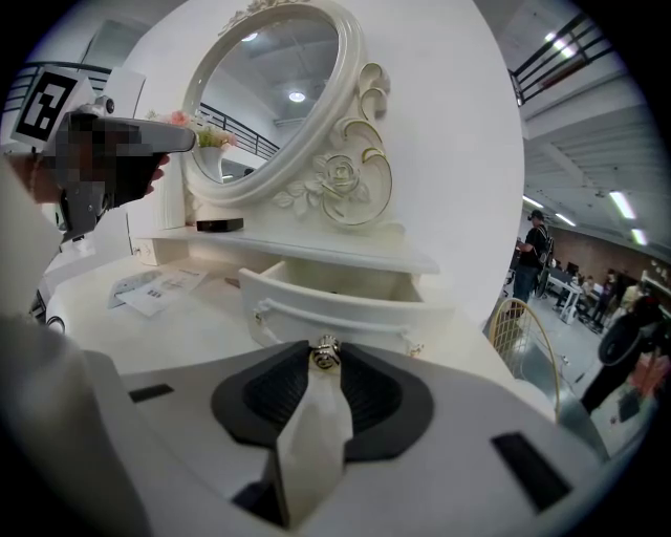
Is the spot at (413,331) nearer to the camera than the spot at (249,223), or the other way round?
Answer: the spot at (413,331)
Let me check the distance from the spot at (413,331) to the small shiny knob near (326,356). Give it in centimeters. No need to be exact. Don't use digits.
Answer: six centimetres
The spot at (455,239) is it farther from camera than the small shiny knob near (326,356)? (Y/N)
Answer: Y
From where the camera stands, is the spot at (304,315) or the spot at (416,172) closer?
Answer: the spot at (304,315)
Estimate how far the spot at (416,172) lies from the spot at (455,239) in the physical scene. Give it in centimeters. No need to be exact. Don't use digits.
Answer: fourteen centimetres
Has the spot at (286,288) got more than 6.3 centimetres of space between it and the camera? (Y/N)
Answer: Y
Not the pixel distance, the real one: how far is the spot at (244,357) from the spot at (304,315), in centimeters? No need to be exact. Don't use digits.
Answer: five centimetres
